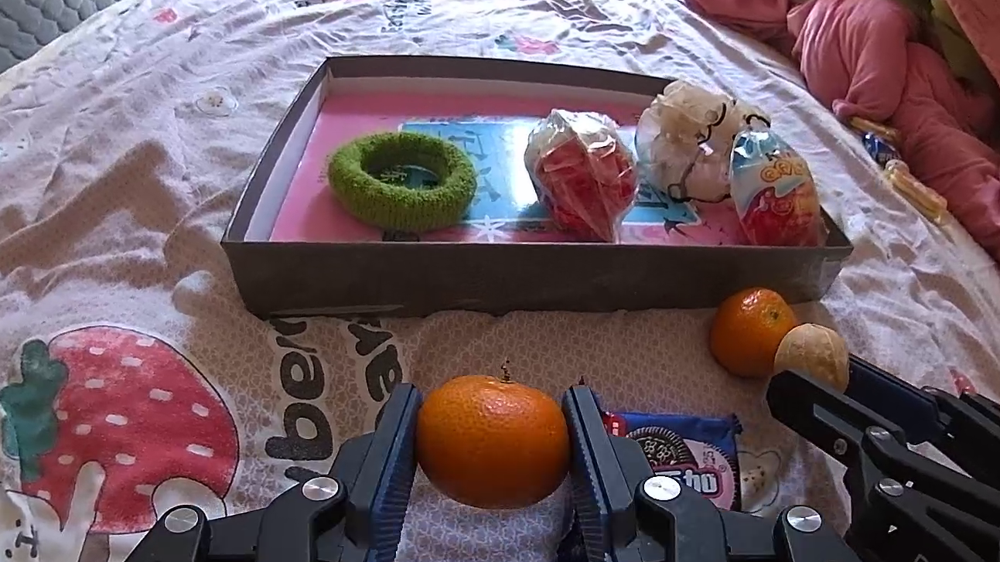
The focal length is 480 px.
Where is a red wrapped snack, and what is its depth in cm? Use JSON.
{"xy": [581, 185], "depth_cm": 19.9}
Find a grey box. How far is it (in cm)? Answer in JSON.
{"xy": [535, 277], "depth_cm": 18.3}
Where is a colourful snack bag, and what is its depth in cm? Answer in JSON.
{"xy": [774, 192], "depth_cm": 20.7}
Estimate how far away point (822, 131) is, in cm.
41.8
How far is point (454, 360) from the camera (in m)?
0.17
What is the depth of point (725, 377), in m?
0.18
